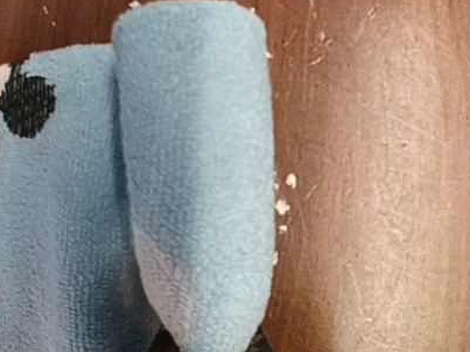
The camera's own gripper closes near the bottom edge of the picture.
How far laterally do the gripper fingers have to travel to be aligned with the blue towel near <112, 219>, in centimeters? 2.6 centimeters to the left
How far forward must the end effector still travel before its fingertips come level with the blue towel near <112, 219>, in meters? 0.016 meters
